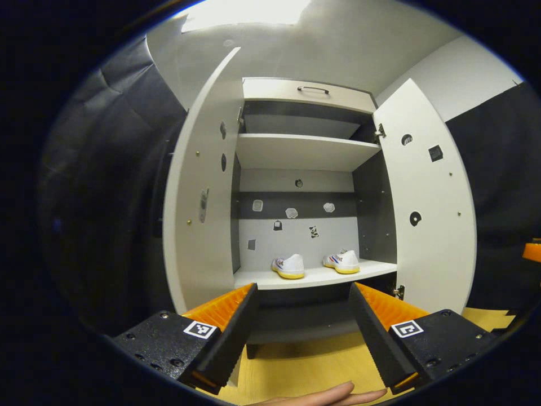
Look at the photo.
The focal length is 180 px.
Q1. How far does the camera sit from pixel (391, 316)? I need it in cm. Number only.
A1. 7.1

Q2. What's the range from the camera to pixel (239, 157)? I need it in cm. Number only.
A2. 62.9

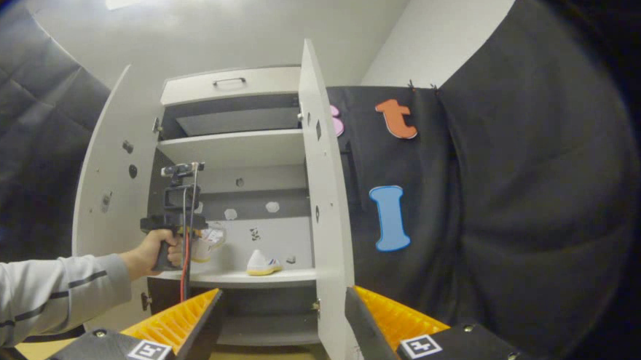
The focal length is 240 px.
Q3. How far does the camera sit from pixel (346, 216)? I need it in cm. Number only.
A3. 35.1

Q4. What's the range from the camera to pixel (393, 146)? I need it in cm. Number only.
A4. 112.3

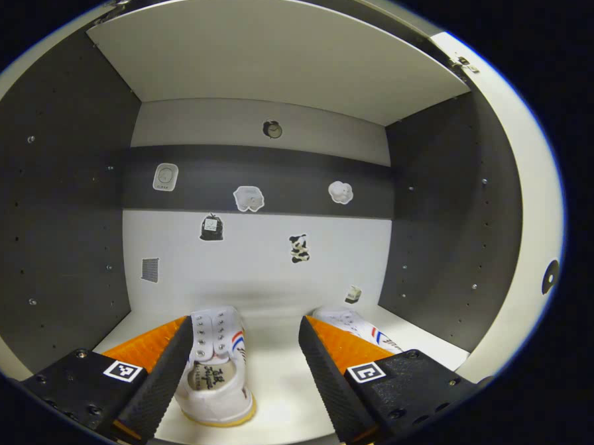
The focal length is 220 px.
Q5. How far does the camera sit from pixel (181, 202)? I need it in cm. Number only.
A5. 27.4

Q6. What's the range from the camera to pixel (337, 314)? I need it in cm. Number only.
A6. 30.7

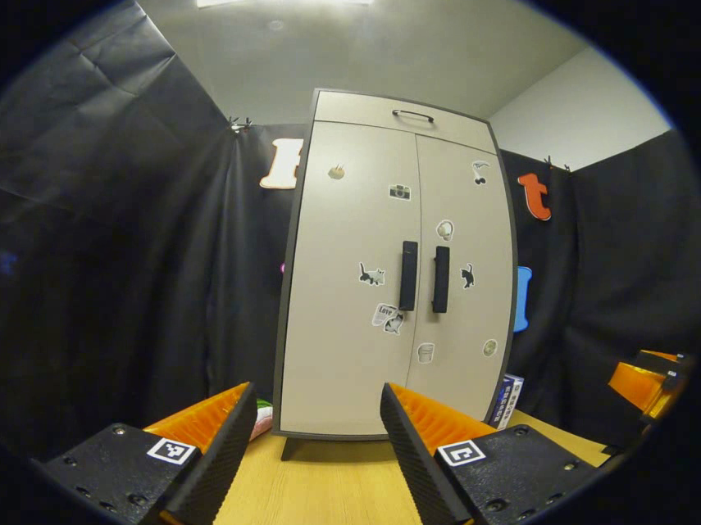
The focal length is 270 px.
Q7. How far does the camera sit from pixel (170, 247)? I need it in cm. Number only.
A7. 68.2

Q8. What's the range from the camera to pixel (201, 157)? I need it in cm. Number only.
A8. 76.5

